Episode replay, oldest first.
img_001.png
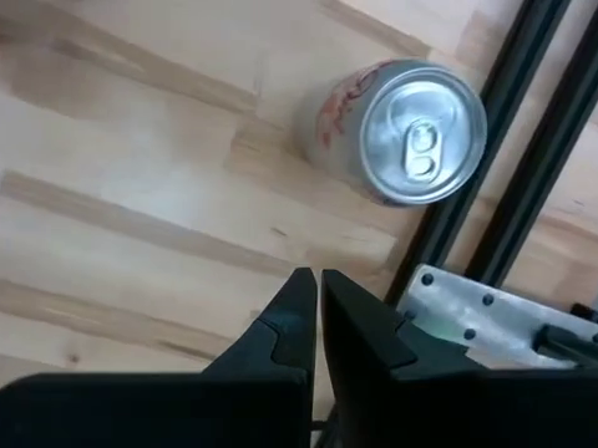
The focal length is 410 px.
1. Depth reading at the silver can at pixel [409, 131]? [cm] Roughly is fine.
Approx. 16 centimetres
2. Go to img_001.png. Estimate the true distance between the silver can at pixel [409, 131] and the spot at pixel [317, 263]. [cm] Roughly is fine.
Approx. 16 centimetres
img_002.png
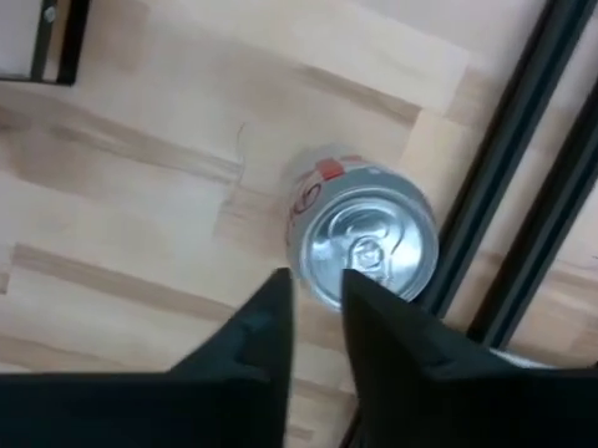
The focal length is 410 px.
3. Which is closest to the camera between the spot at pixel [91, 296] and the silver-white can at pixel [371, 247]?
The silver-white can at pixel [371, 247]
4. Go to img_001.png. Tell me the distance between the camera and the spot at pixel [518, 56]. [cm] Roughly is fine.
Approx. 27 centimetres
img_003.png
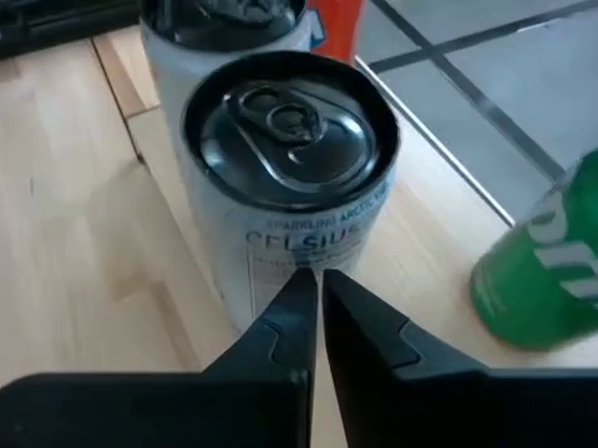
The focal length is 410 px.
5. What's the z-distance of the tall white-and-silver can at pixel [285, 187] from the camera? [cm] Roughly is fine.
Approx. 10 centimetres
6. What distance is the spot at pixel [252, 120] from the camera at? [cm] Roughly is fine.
Approx. 10 centimetres
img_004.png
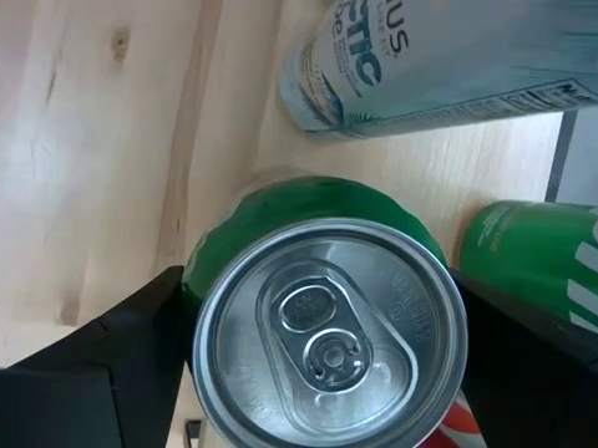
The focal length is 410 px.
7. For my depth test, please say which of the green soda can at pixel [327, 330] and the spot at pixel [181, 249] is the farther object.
The spot at pixel [181, 249]
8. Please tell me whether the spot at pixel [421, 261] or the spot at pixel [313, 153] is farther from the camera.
The spot at pixel [313, 153]
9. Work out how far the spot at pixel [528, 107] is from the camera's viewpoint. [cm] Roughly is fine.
Approx. 9 centimetres
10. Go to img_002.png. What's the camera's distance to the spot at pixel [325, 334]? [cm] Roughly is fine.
Approx. 31 centimetres
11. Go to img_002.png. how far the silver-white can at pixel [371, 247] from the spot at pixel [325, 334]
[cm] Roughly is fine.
Approx. 17 centimetres
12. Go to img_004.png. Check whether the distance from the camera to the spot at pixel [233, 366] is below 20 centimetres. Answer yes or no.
Yes
